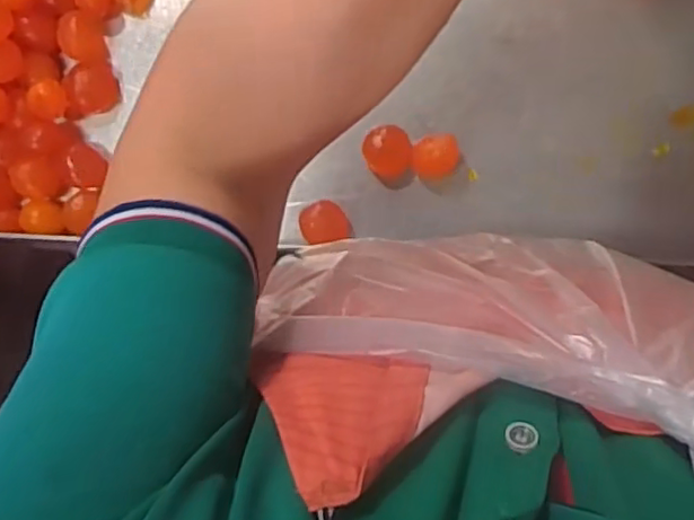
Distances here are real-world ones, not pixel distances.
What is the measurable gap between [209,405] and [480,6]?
35.0 cm

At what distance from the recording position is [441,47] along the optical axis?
0.478 meters

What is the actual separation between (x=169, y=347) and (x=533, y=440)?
0.133 meters

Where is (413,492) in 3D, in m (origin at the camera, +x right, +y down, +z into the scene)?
(0.021, 0.074, 0.227)

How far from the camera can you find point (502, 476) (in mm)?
243

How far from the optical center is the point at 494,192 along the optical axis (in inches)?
18.99

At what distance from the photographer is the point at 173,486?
0.206 meters

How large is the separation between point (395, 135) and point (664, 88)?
17.7 cm

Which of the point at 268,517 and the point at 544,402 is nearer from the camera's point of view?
the point at 268,517

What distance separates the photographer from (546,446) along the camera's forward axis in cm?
25.6

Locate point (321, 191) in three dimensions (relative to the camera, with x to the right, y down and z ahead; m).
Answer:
(-0.018, -0.047, 0.491)

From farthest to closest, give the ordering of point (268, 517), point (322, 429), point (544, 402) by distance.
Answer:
point (544, 402) → point (322, 429) → point (268, 517)

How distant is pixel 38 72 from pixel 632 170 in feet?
1.346

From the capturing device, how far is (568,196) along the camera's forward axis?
478 mm

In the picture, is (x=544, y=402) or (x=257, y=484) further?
(x=544, y=402)

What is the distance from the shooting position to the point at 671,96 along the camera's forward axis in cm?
46.9

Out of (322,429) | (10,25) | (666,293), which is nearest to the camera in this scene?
(322,429)

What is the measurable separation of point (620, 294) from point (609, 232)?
0.174m

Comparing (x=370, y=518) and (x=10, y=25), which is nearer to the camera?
(x=370, y=518)

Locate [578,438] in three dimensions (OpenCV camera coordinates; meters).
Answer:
(0.085, 0.065, 0.263)

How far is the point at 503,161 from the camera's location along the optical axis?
0.481m

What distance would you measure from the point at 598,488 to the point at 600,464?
0.011 m

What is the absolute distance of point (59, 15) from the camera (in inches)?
19.36
